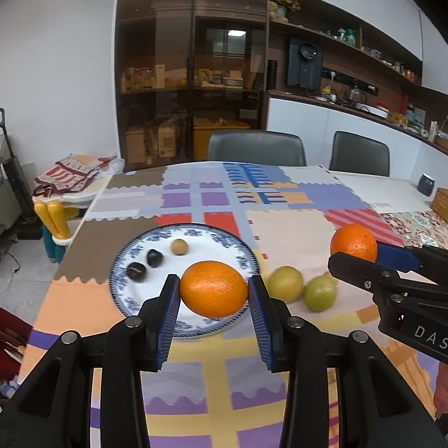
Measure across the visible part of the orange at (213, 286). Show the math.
True span ≈ 3.0 cm
Edge pixels: (213, 260), (213, 317)
Apparent span = 317 − 260 = 57 px
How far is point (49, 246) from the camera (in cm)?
117.1
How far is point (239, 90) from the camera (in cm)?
110.6
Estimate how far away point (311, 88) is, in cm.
125.5
